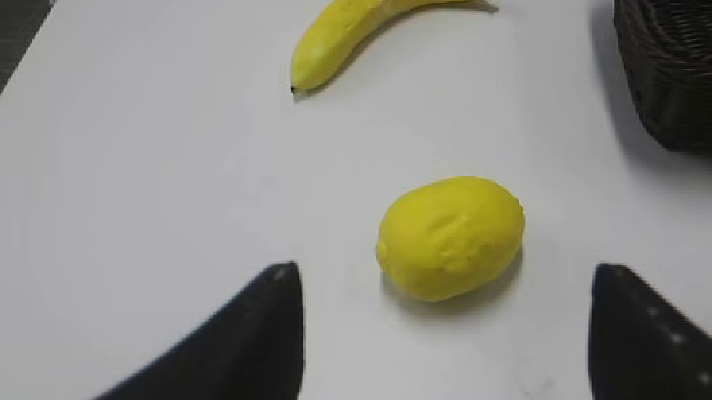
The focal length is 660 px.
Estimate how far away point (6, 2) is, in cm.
163.7
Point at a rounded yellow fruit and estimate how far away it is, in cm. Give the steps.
Pixel: (448, 236)
Opposite edges: (380, 262), (523, 212)
Apparent size = sqrt((523 - 380)**2 + (262 - 212)**2) = 151 px
Actual size ~ 8.2 cm
Distance = focal length * actual size / apparent size = 660 * 8.2 / 151 = 35.8 cm
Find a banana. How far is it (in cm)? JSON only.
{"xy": [383, 14], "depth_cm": 49.7}
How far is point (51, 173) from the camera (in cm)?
42.4
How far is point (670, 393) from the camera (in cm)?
8.4
